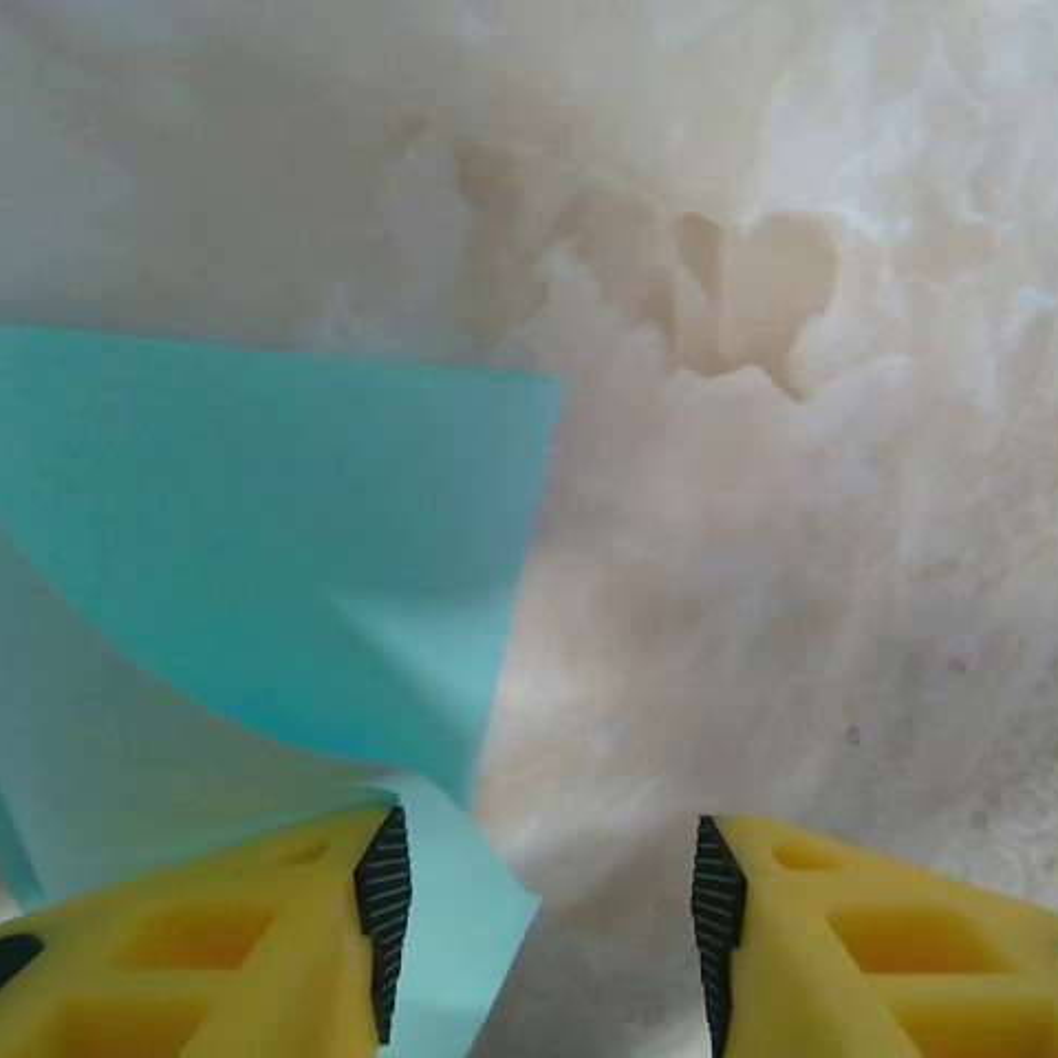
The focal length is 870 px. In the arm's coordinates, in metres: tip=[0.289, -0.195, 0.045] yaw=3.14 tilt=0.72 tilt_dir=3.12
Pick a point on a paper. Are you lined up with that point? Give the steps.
Paper: pixel (199, 583)
Where the gripper would land if lowered straight down: (406, 723)
Gap right in the image ≈ -0.022 m
Gap up in the image ≈ 0.029 m
Image right, in the arm's axes = (cos(yaw), sin(yaw)) = (cos(3.14), sin(3.14)) = (-1.000, 0.002)
Image up, in the arm's axes = (-sin(yaw), cos(yaw)) = (-0.002, -1.000)
Move = gap right × image right + gap up × image up = -0.022 × (-1.000, 0.002) + 0.029 × (-0.002, -1.000) = (0.022, -0.029) m
Target = tip + move = (0.289, -0.195) + (0.022, -0.029) = (0.311, -0.224) m
Length of the move = √(0.022² + (-0.029)²) = 0.036 m
Lined up (within 0.02 m)? 0.036 ≥ 0.02, so no
